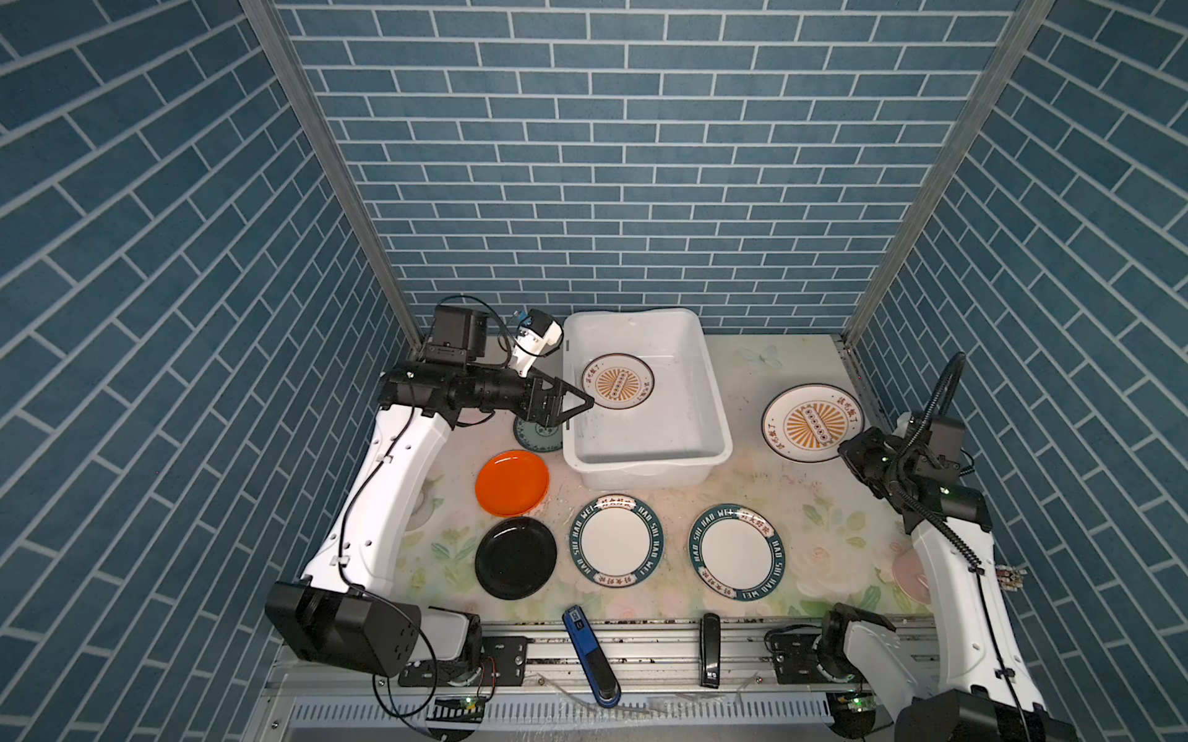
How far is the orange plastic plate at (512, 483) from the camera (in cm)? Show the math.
Opposite edges: (474, 483), (549, 483)
Physical span ≈ 15.7 cm
Span in pixels = 549 - 474 = 75 px
Focal length ≈ 460 px
Depth = focal length * physical span / span in pixels = 460 * 15.7 / 75 = 96.3 cm
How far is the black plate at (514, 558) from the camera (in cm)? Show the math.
Opposite edges: (474, 558), (555, 558)
Physical span ≈ 15.1 cm
Span in pixels = 555 - 474 = 81 px
Depth = focal length * physical span / span in pixels = 460 * 15.1 / 81 = 85.8 cm
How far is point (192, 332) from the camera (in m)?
0.603
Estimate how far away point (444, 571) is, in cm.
84.9
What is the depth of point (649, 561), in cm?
84.7
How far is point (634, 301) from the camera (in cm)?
118.3
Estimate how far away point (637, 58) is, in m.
0.775
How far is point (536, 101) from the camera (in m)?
0.824
